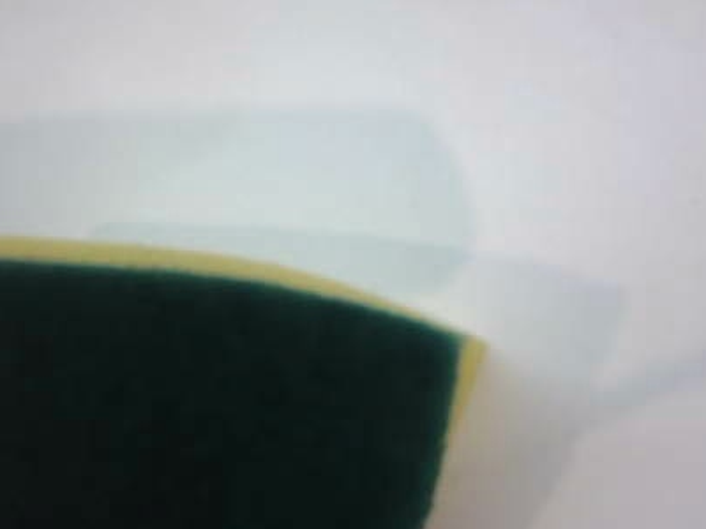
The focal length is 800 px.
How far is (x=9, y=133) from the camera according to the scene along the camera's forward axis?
13.1 centimetres

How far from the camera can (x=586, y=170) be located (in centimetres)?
10.5

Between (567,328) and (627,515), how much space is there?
0.92 inches

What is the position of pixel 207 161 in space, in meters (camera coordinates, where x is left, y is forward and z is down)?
(0.022, 0.120, -0.015)

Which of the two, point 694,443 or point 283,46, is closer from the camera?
point 694,443

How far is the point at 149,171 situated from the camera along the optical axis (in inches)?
4.82

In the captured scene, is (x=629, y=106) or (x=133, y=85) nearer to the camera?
(x=629, y=106)

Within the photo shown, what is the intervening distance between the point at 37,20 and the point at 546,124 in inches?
3.33

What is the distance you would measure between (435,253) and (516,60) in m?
0.028

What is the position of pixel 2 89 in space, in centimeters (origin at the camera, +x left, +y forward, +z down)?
(5.8, 13.3, -2.9)

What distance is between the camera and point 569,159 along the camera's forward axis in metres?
0.106

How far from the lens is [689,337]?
9.8cm

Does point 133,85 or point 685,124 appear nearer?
point 685,124

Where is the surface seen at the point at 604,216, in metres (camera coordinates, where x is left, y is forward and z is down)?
(-0.032, 0.103, -0.006)

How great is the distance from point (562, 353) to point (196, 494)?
4.8 cm

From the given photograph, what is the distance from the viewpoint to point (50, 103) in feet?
0.425

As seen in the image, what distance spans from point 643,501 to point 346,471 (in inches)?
1.41

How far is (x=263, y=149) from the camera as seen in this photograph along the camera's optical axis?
0.386ft

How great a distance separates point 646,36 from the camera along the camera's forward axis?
105 mm

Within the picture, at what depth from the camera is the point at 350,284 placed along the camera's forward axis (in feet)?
0.363
